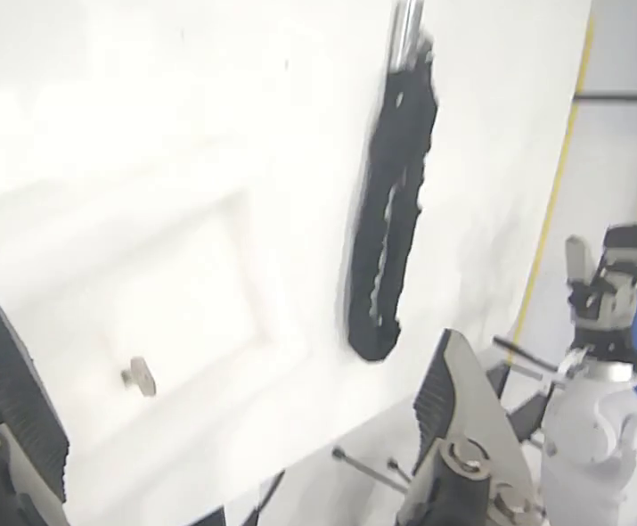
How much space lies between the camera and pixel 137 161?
234 millimetres

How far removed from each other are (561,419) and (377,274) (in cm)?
33.1

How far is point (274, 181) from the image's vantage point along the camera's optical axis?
316 mm

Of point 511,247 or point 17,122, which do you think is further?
point 511,247

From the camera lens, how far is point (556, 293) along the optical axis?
11.157ft

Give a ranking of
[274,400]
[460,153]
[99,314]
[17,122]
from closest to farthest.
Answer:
1. [17,122]
2. [99,314]
3. [274,400]
4. [460,153]

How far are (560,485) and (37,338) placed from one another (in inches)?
24.40

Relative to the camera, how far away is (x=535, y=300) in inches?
134.13

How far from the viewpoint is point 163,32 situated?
0.230 meters

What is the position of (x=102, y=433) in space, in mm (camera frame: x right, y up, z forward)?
(-135, -108, 240)

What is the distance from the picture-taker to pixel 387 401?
537 millimetres

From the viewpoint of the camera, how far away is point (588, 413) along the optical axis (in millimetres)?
530

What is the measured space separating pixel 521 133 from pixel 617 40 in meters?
2.900

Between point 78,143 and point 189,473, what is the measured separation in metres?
0.264

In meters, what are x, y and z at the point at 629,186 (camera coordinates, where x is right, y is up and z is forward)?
(2.384, 0.584, 3.805)

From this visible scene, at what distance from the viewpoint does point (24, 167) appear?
19.0cm

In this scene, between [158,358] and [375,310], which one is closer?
[158,358]

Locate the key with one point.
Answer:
[140, 376]
